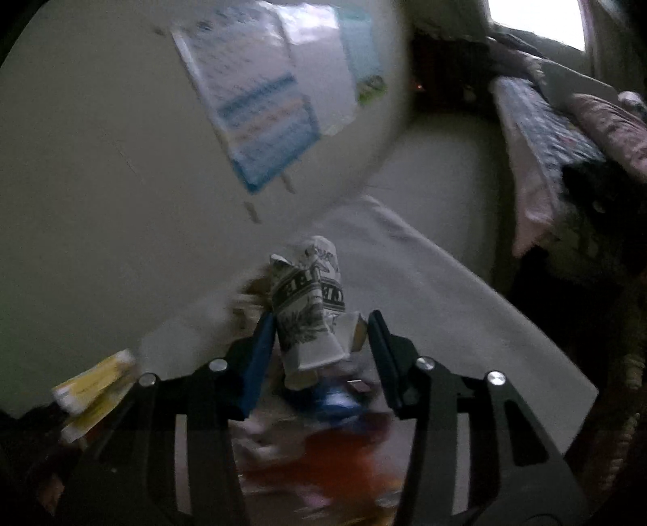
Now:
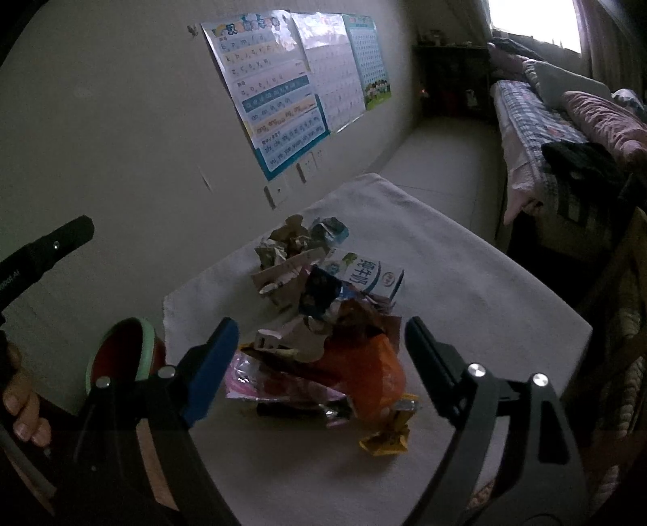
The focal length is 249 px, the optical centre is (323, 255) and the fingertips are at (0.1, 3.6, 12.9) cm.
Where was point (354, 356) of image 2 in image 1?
[338, 458]
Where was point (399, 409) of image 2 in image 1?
[382, 505]
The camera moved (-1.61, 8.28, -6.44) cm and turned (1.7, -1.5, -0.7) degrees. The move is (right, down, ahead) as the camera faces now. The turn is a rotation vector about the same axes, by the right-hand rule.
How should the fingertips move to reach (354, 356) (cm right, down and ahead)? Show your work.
In image 1: (338, 458)
Lens distortion: too large to triangulate
Depth ≈ 21.9 cm
Right of the camera ≈ 3.0 cm
Down from the camera ≈ 9.5 cm
Offset = (right, down, depth) - fingertips = (3.0, 9.5, 21.9) - (0.1, 3.6, 12.9) = (2.9, 5.9, 9.0) cm
Between the fingers? no
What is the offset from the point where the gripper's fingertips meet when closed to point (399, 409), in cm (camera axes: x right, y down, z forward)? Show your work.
In image 1: (382, 505)
Lens distortion: too large to triangulate
Depth ≈ 19.7 cm
Right of the camera ≈ 7.3 cm
Down from the camera ≈ 14.8 cm
Offset = (right, down, depth) - fingertips = (7.3, 14.8, 19.7) - (0.1, 3.6, 12.9) = (7.2, 11.2, 6.8) cm
Between the fingers? no
